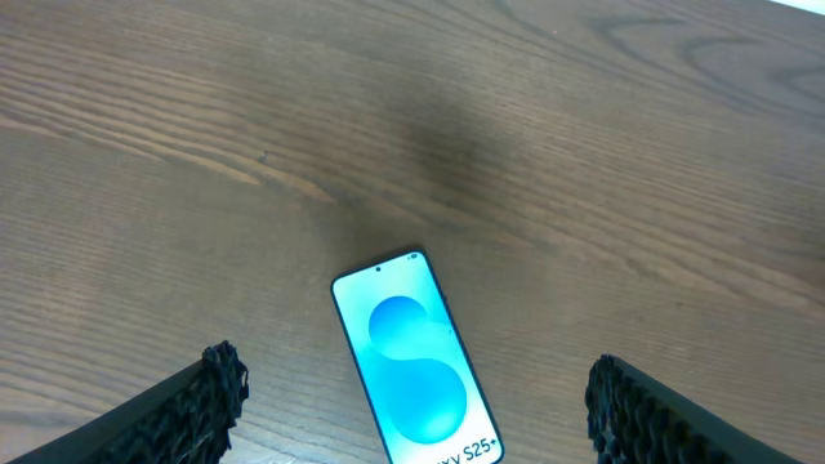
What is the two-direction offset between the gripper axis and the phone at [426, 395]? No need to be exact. right 1 centimetre, then down 15 centimetres
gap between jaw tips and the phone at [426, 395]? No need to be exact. 21 centimetres
